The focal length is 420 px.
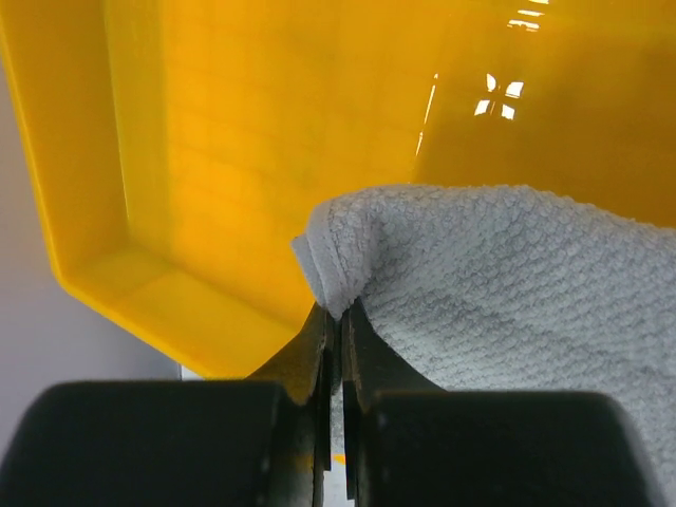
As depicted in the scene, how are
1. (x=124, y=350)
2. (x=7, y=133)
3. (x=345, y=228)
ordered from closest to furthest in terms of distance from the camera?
(x=345, y=228) < (x=7, y=133) < (x=124, y=350)

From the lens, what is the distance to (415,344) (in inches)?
6.20

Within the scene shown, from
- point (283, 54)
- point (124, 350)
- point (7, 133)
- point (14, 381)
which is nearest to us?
point (283, 54)

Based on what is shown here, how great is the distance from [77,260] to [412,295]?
0.917ft

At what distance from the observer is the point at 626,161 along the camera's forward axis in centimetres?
16.6

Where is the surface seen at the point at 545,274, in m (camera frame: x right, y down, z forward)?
(0.071, 0.007, 0.145)

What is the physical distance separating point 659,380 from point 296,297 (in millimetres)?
203

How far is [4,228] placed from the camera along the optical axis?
278 millimetres

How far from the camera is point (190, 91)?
260mm

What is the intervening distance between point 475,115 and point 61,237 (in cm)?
29.2

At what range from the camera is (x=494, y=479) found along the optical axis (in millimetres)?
29

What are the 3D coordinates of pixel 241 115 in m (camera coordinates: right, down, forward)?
(-0.062, -0.084, 0.249)

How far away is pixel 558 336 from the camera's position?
0.148 metres

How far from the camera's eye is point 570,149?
0.174 m

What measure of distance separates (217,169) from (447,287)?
186mm

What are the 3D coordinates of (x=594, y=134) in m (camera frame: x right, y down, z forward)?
(0.102, -0.049, 0.168)

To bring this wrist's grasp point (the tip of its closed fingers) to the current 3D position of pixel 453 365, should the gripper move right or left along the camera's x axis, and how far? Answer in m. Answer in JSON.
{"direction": "right", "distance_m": 0.043}

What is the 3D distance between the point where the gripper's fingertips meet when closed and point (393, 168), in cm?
9.6

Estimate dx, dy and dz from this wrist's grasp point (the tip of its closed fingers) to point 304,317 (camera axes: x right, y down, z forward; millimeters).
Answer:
(-26, 25, 140)

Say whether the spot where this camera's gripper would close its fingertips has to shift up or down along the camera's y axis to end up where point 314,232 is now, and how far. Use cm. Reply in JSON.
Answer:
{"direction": "up", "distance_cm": 2.6}

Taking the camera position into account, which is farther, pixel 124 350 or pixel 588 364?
pixel 124 350

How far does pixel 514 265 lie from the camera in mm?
148

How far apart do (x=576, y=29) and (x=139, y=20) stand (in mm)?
246

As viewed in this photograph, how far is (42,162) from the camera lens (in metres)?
0.269

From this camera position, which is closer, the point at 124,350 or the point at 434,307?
the point at 434,307

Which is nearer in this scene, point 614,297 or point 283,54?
point 614,297

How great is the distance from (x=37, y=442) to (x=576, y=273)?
0.500 feet
